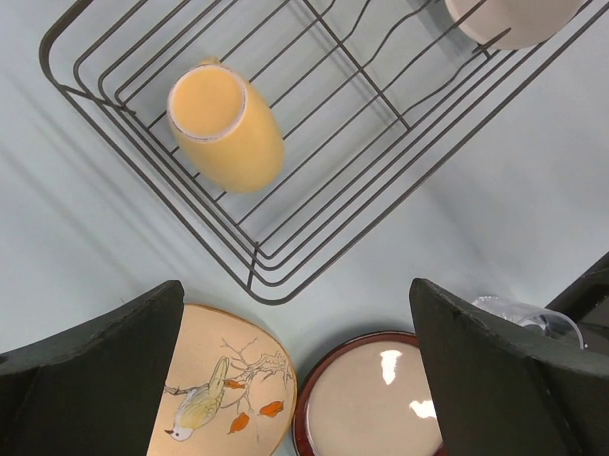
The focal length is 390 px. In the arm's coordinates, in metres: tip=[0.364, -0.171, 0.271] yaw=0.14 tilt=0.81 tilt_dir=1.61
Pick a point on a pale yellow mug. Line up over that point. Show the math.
Pale yellow mug: at (224, 127)
Spot straight below the gripper: (274, 240)
Error right in the picture ≈ -0.037 m
Error up in the picture ≈ 0.087 m
Picture right, in the arm's axes = (cos(yaw), sin(yaw)) = (cos(0.14), sin(0.14)) = (0.990, 0.140)
Picture up, in the arm's axes = (-sin(yaw), cos(yaw)) = (-0.140, 0.990)
Move = error right × picture right + error up × picture up = -0.037 × (0.990, 0.140) + 0.087 × (-0.140, 0.990) = (-0.049, 0.081) m
Goal = tip + move = (0.364, -0.171) + (-0.049, 0.081) = (0.315, -0.090) m
Distance to move = √((-0.049)² + 0.081²) = 0.095 m
Lined up before moving (within 0.02 m)? 0.095 ≥ 0.02, so no
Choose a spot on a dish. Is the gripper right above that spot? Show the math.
Dish: at (364, 424)
Spot straight below the gripper: (274, 240)
Error right in the picture ≈ 0.099 m
Error up in the picture ≈ -0.210 m
Picture right, in the arm's axes = (cos(yaw), sin(yaw)) = (cos(0.14), sin(0.14)) = (0.990, 0.140)
Picture up, in the arm's axes = (-sin(yaw), cos(yaw)) = (-0.140, 0.990)
Move = error right × picture right + error up × picture up = 0.099 × (0.990, 0.140) + (-0.210) × (-0.140, 0.990) = (0.127, -0.194) m
Goal = tip + move = (0.364, -0.171) + (0.127, -0.194) = (0.491, -0.365) m
Distance to move = √(0.127² + (-0.194)²) = 0.232 m
Lined up (within 0.02 m)? 0.232 ≥ 0.02, so no
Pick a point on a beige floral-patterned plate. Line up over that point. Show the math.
Beige floral-patterned plate: at (227, 407)
Spot straight below the gripper: (274, 240)
Error right in the picture ≈ -0.052 m
Error up in the picture ≈ -0.178 m
Picture right, in the arm's axes = (cos(yaw), sin(yaw)) = (cos(0.14), sin(0.14)) = (0.990, 0.140)
Picture up, in the arm's axes = (-sin(yaw), cos(yaw)) = (-0.140, 0.990)
Move = error right × picture right + error up × picture up = -0.052 × (0.990, 0.140) + (-0.178) × (-0.140, 0.990) = (-0.027, -0.183) m
Goal = tip + move = (0.364, -0.171) + (-0.027, -0.183) = (0.337, -0.354) m
Distance to move = √((-0.027)² + (-0.183)²) = 0.185 m
Lined up before moving (within 0.02 m)? 0.185 ≥ 0.02, so no
